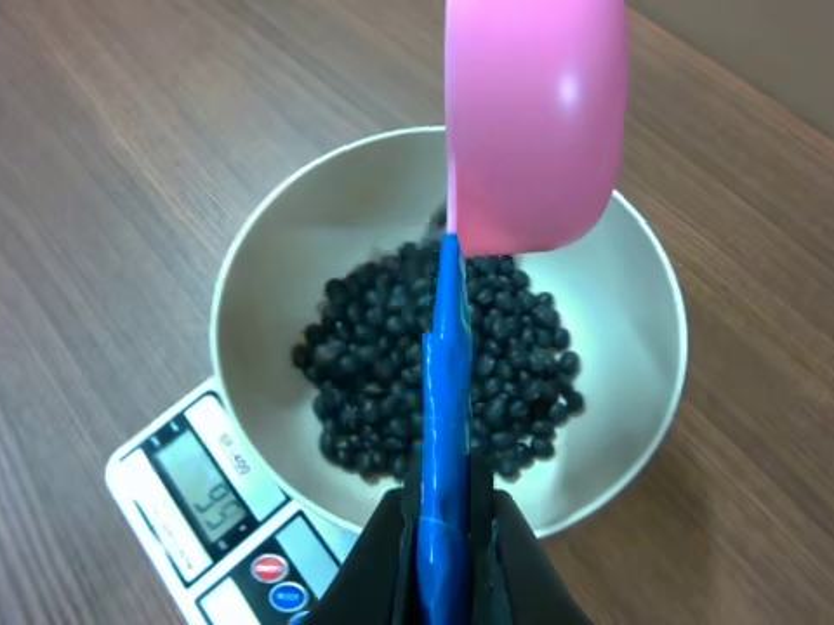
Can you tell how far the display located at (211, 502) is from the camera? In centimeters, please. I'd estimate 24.7 cm.
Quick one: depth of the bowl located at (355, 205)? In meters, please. 0.252 m from the camera.
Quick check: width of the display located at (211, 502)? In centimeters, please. 2.0 cm
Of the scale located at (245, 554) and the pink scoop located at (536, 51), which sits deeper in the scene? The farther one is the scale.
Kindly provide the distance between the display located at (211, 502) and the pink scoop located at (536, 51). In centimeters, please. Just about 22.9 cm.
